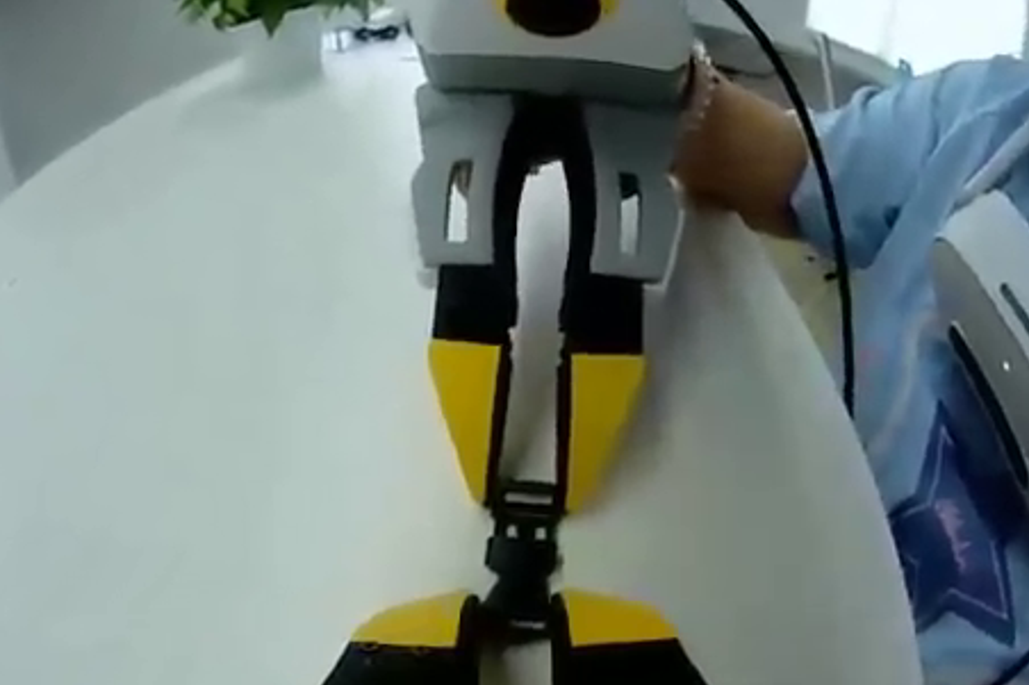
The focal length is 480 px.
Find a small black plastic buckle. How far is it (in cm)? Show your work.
Location: (520, 551)
Edge pixels: (485, 560), (558, 564)
Span in pixels = sqrt((558 - 485)**2 + (564 - 560)**2) = 73 px
Real span ~ 2.1 cm
Depth = focal length * real span / span in pixels = 480 * 2.1 / 73 = 13.8 cm
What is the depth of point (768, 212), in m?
0.283
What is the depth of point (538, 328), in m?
0.201
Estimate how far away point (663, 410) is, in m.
0.171
